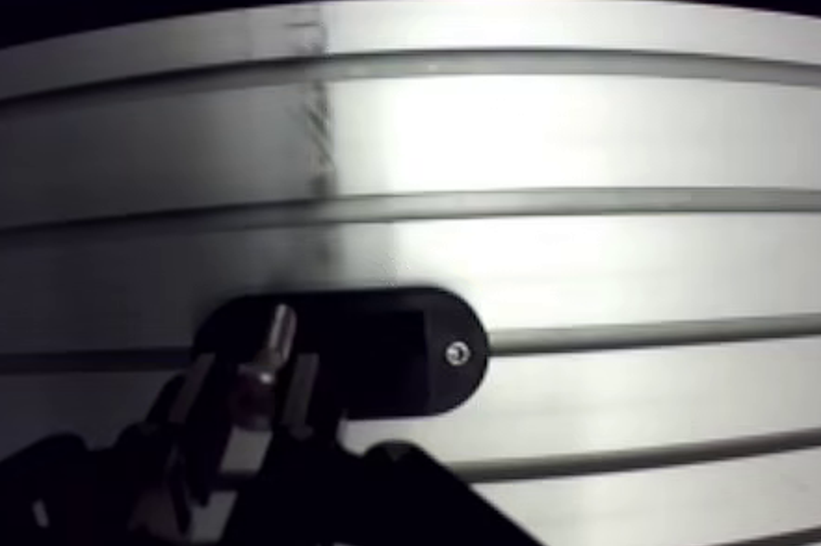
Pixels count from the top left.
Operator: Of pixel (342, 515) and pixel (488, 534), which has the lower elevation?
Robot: Pixel (342, 515)
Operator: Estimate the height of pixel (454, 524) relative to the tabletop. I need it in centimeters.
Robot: About 14.5 centimetres
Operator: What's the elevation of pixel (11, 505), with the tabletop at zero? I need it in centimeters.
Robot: About 14.6 centimetres
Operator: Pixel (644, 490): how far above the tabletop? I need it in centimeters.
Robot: About 0.0 centimetres
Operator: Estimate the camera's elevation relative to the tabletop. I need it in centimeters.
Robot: About 24.7 centimetres
